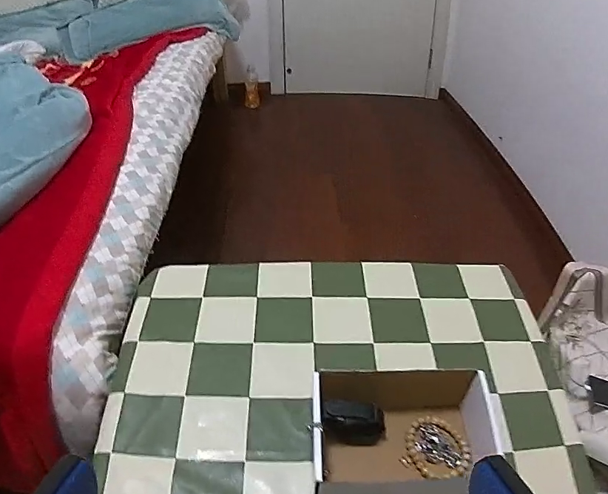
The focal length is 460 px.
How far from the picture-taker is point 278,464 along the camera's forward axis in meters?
0.431

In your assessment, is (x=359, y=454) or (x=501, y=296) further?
(x=501, y=296)

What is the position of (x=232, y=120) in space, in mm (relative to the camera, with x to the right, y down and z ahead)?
(-342, -634, 2168)

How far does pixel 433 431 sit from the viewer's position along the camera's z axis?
45.7 centimetres

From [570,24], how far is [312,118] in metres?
1.309

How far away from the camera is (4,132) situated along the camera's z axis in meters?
0.746

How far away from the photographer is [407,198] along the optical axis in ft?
5.409

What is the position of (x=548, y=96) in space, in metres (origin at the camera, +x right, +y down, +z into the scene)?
(0.857, -0.565, 1.383)

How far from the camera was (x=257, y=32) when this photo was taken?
2.192m

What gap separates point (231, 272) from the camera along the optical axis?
2.158 feet

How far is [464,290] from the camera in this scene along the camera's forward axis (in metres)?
0.640

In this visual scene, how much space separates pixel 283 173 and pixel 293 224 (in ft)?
1.096

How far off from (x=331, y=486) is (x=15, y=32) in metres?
2.477

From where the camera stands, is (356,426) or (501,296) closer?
(356,426)

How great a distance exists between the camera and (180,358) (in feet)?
1.757

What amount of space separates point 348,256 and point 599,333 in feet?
2.491

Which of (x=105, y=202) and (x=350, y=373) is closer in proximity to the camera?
(x=350, y=373)

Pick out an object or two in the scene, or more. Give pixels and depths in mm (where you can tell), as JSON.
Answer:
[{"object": "beads", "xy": [436, 449], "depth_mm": 442}, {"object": "box", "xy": [392, 493], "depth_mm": 371}, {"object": "band", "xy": [355, 417]}]
